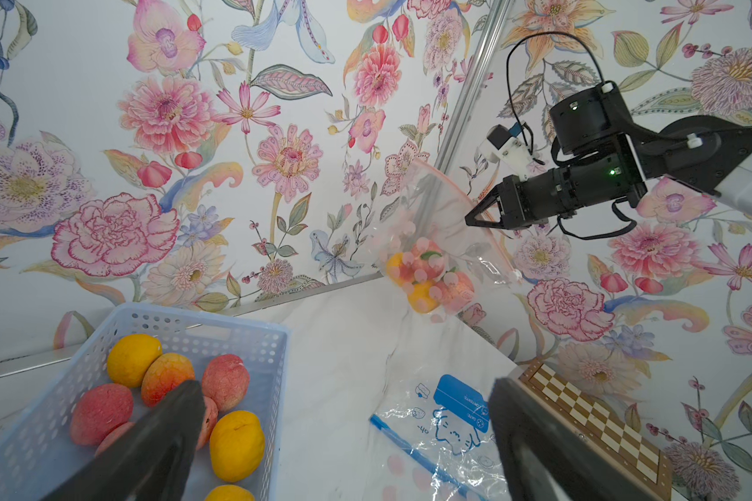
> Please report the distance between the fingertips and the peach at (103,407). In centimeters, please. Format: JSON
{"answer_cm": 39.2}
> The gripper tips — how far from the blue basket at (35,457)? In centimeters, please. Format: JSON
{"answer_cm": 42.1}
